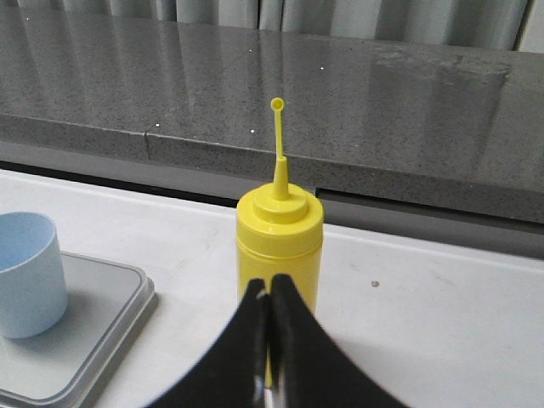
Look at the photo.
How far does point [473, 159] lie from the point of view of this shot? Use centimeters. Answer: 51.2 cm
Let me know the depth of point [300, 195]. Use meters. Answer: 0.292 m
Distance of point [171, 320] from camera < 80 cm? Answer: yes
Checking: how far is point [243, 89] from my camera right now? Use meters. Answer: 0.692 m
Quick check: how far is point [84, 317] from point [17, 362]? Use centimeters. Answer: 5.7 cm
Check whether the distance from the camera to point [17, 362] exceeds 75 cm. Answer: no
